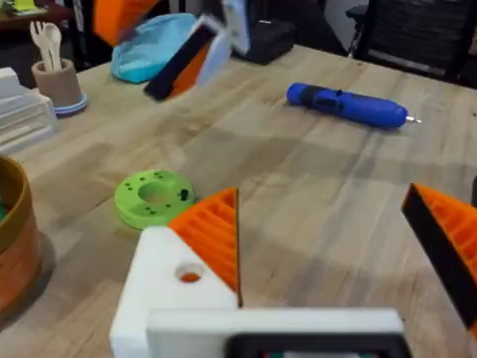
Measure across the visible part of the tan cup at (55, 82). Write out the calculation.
Physical size ≈ 5.6 cm
Edges: (38, 88), (76, 77)
Apparent size = sqrt((76 - 38)^2 + (88 - 77)^2) = 40 px
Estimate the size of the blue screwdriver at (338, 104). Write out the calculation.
Physical size ≈ 23.7 cm
Edges: (287, 95), (419, 120)
Apparent size = sqrt((419 - 287)^2 + (120 - 95)^2) = 134 px
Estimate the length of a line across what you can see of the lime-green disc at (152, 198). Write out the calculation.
Physical size ≈ 8.3 cm
Edges: (117, 207), (192, 188)
Apparent size = sqrt((192 - 117)^2 + (207 - 188)^2) = 77 px
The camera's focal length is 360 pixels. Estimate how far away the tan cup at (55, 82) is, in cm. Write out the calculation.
Depth = focal length * physical size / apparent size = 360 * 5.6 / 40 = 50.4 cm
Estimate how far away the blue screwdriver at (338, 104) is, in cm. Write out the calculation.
Depth = focal length * physical size / apparent size = 360 * 23.7 / 134 = 63.7 cm
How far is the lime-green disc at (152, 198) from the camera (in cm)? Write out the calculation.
Depth = focal length * physical size / apparent size = 360 * 8.3 / 77 = 38.8 cm
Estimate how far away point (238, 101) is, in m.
0.654
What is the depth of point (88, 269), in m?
0.341
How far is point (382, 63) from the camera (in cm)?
173.9
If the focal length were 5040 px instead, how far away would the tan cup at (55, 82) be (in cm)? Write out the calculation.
Depth = focal length * physical size / apparent size = 5040 * 5.6 / 40 = 705.6 cm
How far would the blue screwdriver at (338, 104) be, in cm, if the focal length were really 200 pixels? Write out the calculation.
Depth = focal length * physical size / apparent size = 200 * 23.7 / 134 = 35.4 cm
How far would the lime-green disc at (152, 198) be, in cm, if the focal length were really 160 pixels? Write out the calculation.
Depth = focal length * physical size / apparent size = 160 * 8.3 / 77 = 17.2 cm
